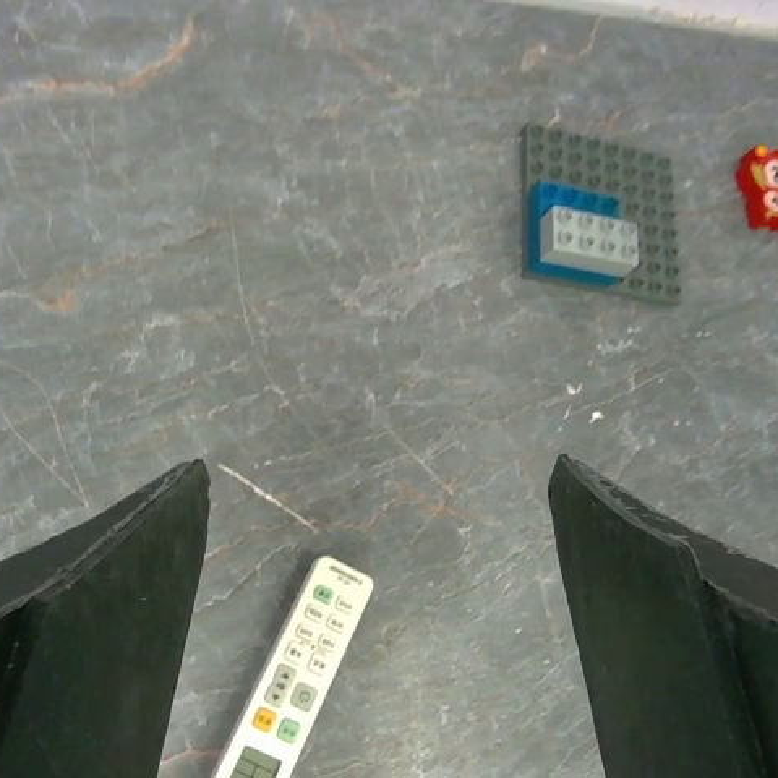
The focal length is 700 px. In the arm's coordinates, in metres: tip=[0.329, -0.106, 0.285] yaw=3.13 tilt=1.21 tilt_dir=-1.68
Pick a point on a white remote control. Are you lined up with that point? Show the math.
White remote control: at (286, 701)
Spot straight below the gripper: (259, 570)
Gap right in the picture ≈ 0.016 m
Gap up in the picture ≈ -0.068 m
Picture right, in the arm's axes = (cos(yaw), sin(yaw)) = (cos(3.13), sin(3.13)) = (-1.000, 0.012)
Picture up, in the arm's axes = (-sin(yaw), cos(yaw)) = (-0.012, -1.000)
Move = gap right * picture right + gap up * picture up = 0.016 * (-1.000, 0.012) + (-0.068) * (-0.012, -1.000) = (-0.015, 0.068) m
Target = tip + move = (0.329, -0.106) + (-0.015, 0.068) = (0.314, -0.038) m
Length of the move = sqrt((-0.015)^2 + 0.068^2) = 0.070 m
Lined up (within 0.02 m)? 0.070 >= 0.02, so no
